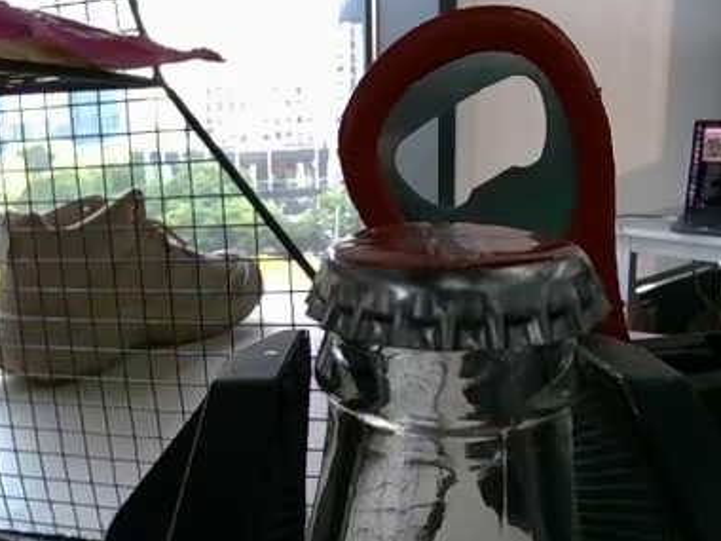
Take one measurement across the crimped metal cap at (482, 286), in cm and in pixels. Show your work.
True span ≈ 3.3 cm
Edges: (314, 286), (600, 286)
Apparent span = 600 − 314 = 286 px
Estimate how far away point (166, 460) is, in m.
0.075
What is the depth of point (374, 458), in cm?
8.0
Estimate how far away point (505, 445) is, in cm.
7.9
